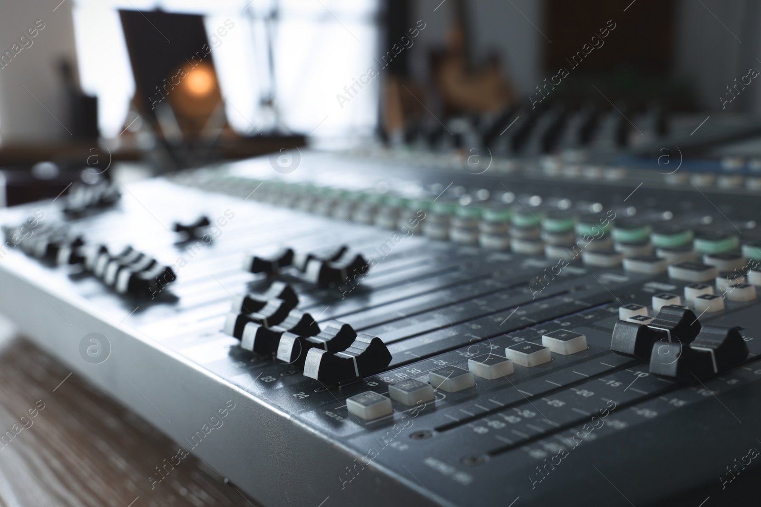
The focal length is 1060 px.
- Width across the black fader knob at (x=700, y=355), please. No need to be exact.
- About 11 mm
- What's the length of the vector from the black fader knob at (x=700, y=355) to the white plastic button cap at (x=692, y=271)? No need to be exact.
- About 71 mm
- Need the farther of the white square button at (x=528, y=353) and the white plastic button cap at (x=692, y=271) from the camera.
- The white plastic button cap
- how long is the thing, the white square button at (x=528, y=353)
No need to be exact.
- About 12 mm
